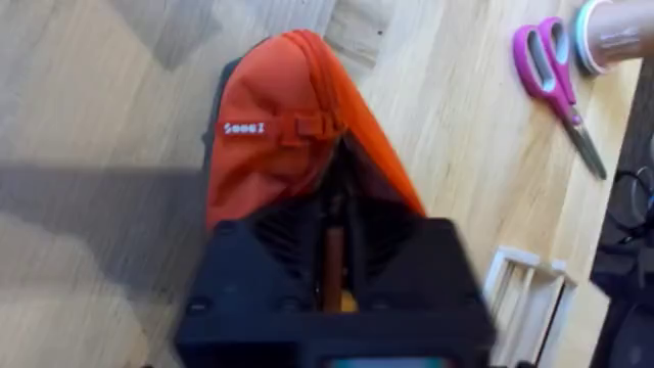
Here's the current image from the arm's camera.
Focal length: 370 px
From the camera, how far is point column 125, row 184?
0.209 metres.

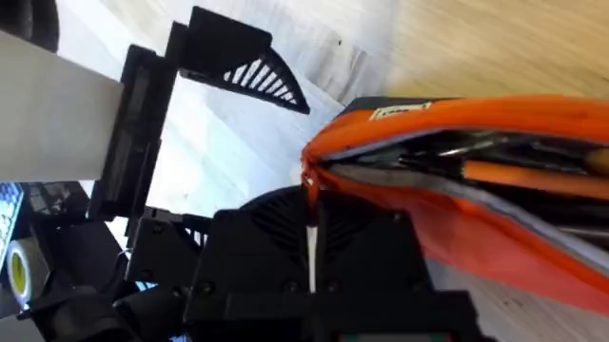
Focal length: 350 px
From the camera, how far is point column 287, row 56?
0.326 metres.

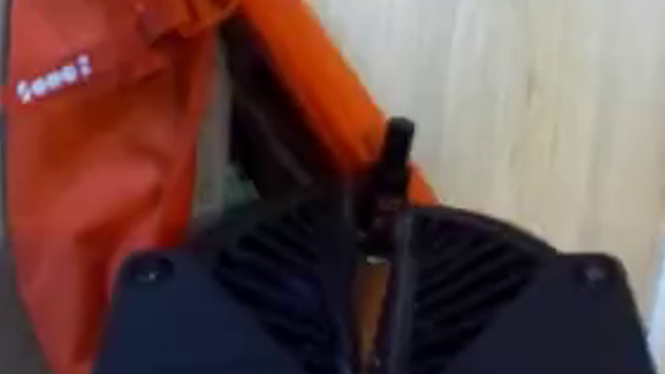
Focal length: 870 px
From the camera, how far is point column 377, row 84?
0.318 metres.

